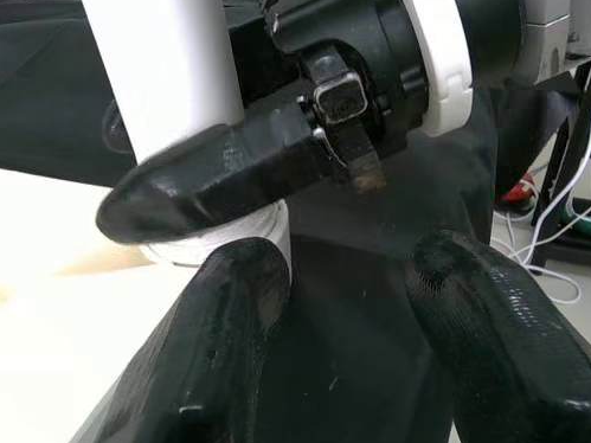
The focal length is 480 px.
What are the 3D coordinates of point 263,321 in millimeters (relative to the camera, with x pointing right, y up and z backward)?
(-6, -19, -90)

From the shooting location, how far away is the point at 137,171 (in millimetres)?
134

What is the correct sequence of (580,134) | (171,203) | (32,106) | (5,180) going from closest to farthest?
(171,203) < (5,180) < (32,106) < (580,134)

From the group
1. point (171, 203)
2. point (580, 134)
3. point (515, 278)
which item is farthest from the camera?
point (580, 134)

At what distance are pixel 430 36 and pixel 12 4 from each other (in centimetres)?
61.5

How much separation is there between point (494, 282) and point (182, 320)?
0.149ft

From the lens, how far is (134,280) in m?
0.15

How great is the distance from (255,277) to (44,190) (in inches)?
5.49

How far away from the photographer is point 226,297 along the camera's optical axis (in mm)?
74

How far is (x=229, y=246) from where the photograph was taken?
9.7 cm

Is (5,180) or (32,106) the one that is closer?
(5,180)

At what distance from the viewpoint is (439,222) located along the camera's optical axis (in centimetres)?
22.9

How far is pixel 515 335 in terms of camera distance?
6.1 cm

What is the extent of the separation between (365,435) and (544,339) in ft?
0.38

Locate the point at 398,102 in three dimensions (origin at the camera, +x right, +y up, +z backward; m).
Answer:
(0.026, 0.030, -0.122)

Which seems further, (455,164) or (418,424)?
(455,164)

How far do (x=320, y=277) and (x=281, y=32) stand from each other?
11.5 centimetres

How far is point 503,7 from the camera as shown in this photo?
11.6 centimetres

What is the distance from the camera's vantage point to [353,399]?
0.17 meters

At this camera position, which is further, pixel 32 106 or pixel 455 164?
pixel 32 106

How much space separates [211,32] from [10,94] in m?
0.34

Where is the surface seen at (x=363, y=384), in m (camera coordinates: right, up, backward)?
(0.024, -0.058, -0.173)

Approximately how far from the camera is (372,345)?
0.18 m
